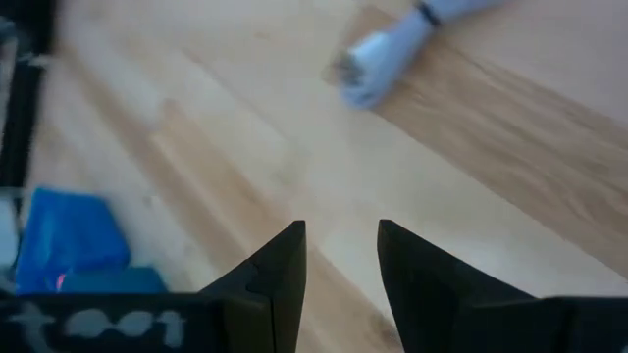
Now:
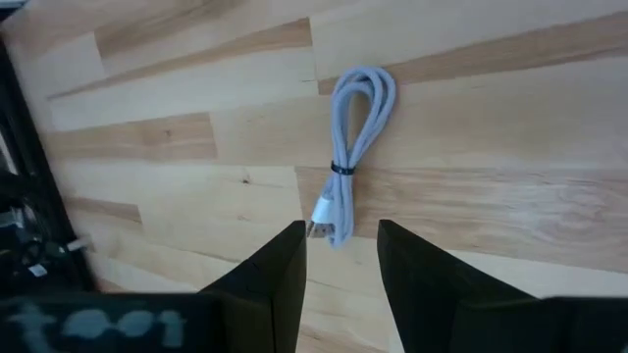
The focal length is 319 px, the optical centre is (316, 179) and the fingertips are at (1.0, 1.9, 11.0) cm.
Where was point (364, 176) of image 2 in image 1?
[434, 50]
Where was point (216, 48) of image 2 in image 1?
out of view
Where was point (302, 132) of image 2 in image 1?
out of view
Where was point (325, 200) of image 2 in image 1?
[383, 39]
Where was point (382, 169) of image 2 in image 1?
[460, 51]
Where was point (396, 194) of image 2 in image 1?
[453, 85]
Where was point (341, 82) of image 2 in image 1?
out of view
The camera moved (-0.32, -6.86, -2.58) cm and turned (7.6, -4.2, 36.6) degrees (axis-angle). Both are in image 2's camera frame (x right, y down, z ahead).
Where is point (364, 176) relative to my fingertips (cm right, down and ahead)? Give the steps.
Match in image 1: (434, 50)
Lens distortion: small
Corrected for the turn = (434, 50) rotated by (-7.6, 4.2, -36.6) degrees = (367, 43)
Shift in y = 43 - 176 = -133 px
Pixels from centre = 43 - 179 = -136 px
Depth = (focal length × move down - pixels from centre × move ahead) / shift = (319 × (-6.86) - (-136) × (-2.58)) / (-133) = (-2188.34 - 350.88) / (-133) = -2539.22 / (-133) = 19.1 cm
Right of the camera = (x - centre x) × depth / focal length = (364 - 316) × 19.1 / 319 = 2.9 cm
Down from the camera = (y - centre y) × depth / focal length = (176 - 179) × 19.1 / 319 = -0.2 cm
From the fingertips = (right, down, depth) - fingertips = (2.9, -0.2, 19.1) - (1.0, 1.9, 11.0) = (1.9, -2.1, 8.1) cm
Between the fingers? no
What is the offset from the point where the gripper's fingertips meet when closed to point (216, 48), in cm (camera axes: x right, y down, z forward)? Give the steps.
Match in image 1: out of view, so can't triangulate
Depth by eye ≈ 22.0 cm
Right of the camera = (x - centre x) × depth / focal length = (216 - 316) × 22.0 / 319 = -6.9 cm
Down from the camera = (y - centre y) × depth / focal length = (48 - 179) × 22.0 / 319 = -9.0 cm
From the fingertips = (right, down, depth) - fingertips = (-6.9, -9.0, 22.0) - (1.0, 1.9, 11.0) = (-7.9, -10.9, 11.0) cm
Between the fingers? no
